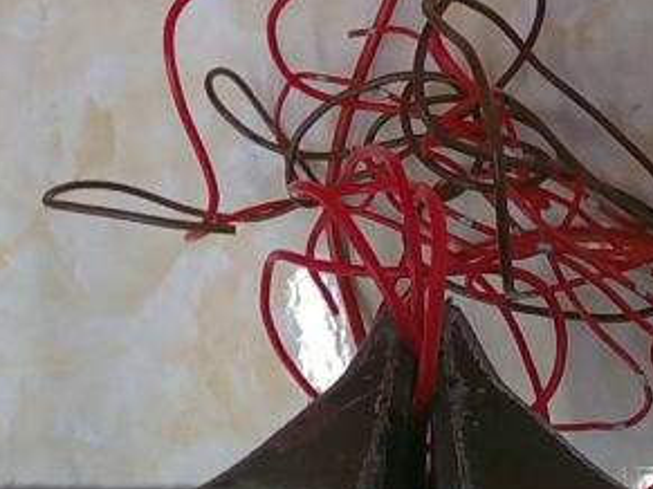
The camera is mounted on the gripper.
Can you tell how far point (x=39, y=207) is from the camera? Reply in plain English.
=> The z-distance from the camera to point (x=39, y=207) is 26.9cm.
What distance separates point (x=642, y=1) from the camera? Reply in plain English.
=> From the lens, point (x=642, y=1) is about 17.8cm away.
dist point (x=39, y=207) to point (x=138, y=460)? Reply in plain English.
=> In the real scene, point (x=39, y=207) and point (x=138, y=460) are separated by 7.9cm, point to point.
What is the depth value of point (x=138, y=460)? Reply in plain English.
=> From the viewpoint of this photo, point (x=138, y=460) is 25.6cm away.
